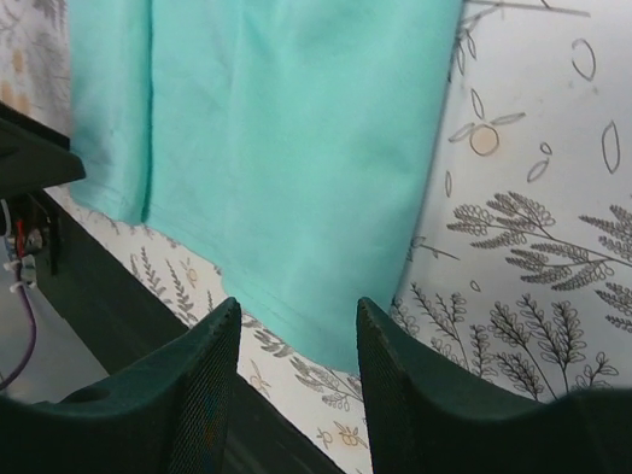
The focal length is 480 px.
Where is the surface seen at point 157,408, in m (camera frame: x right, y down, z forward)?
(-0.022, 0.024, 0.065)

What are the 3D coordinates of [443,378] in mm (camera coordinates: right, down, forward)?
(23, 25, 84)

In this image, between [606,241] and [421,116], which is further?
[421,116]

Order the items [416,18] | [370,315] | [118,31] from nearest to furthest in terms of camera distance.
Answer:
[370,315] < [416,18] < [118,31]

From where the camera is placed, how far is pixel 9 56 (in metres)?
0.40

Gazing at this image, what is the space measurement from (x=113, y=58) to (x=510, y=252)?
0.24 meters

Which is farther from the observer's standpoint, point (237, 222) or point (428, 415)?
point (237, 222)

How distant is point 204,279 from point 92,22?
0.575ft

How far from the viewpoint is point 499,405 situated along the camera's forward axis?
69mm

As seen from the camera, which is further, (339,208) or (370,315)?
(339,208)

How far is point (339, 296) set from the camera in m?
0.18

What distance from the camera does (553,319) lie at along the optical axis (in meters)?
0.15

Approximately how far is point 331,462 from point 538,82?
7.54 inches

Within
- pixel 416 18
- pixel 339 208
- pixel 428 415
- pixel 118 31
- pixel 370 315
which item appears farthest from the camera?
pixel 118 31

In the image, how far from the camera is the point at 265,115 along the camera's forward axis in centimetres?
20.5

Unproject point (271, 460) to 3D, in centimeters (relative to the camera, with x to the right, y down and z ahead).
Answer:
(-2.5, 12.7, 26.5)

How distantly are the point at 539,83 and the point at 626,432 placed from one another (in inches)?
4.99

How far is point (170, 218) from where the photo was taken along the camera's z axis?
276 mm

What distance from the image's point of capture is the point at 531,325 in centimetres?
15.2

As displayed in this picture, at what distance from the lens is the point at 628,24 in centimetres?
12.1

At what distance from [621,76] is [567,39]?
1.7 centimetres

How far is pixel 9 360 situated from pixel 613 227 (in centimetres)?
76.2

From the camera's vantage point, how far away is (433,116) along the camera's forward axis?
0.16 meters
